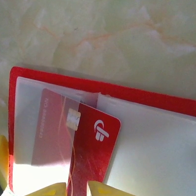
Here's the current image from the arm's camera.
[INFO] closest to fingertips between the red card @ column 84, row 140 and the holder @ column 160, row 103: red card
